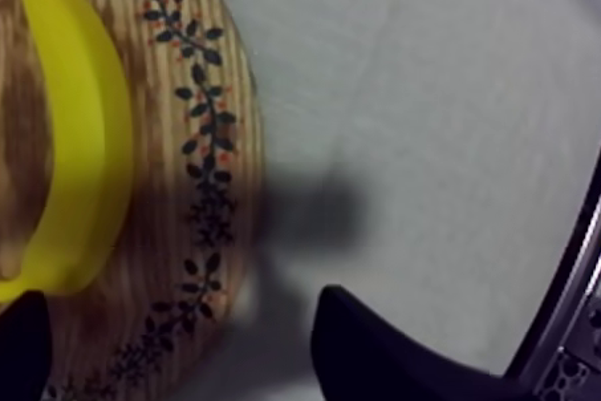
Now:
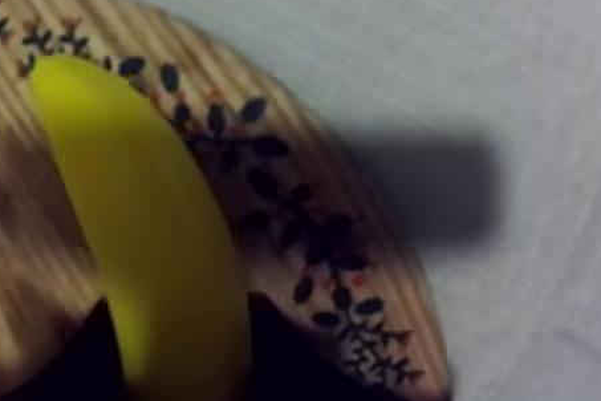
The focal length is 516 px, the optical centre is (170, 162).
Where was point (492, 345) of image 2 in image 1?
[297, 146]
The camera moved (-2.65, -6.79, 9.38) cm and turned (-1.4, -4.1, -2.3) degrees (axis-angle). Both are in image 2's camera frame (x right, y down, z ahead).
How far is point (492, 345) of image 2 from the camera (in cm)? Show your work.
Same point in image 1: (297, 146)
Lens distortion: too large to triangulate
Depth ≈ 13.0 cm
